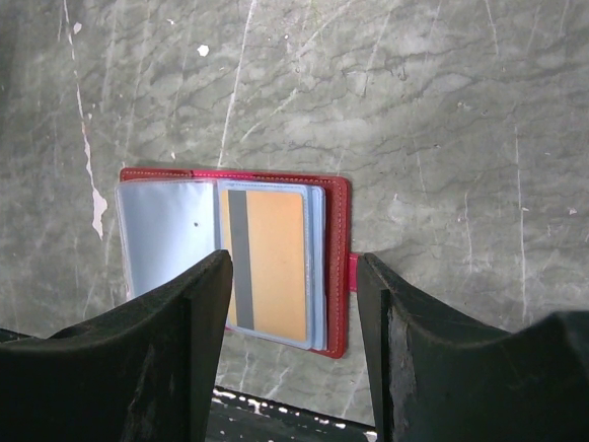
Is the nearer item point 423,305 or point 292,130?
point 423,305

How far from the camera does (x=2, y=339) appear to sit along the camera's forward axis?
41.5 cm

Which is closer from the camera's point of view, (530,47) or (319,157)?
(530,47)

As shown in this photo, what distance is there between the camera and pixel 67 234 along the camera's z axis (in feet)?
1.084

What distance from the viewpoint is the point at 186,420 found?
0.086m

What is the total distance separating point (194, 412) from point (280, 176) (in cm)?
15.0

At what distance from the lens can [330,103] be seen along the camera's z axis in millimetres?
205

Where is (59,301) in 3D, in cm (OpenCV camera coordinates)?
(-20.6, 7.1, 35.5)

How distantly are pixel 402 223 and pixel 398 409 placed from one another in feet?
0.463

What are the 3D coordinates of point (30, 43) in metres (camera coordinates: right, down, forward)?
(-0.200, -0.135, 0.303)

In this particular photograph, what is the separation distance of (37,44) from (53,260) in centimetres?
17.3

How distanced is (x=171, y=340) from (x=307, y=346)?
0.520 ft

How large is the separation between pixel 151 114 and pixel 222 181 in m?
0.075

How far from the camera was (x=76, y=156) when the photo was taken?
305 millimetres

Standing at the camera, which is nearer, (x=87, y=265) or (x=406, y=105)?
(x=406, y=105)

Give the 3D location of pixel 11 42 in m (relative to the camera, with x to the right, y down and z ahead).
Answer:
(-0.221, -0.140, 0.313)

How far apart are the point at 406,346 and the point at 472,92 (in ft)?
0.491

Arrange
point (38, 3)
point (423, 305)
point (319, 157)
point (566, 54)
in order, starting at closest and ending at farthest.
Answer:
1. point (423, 305)
2. point (566, 54)
3. point (319, 157)
4. point (38, 3)

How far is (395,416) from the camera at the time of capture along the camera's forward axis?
0.226 ft

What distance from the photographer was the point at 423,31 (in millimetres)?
177

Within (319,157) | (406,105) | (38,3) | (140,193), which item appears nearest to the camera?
(406,105)

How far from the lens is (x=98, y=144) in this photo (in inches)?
11.46

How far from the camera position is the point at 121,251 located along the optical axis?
11.97 inches
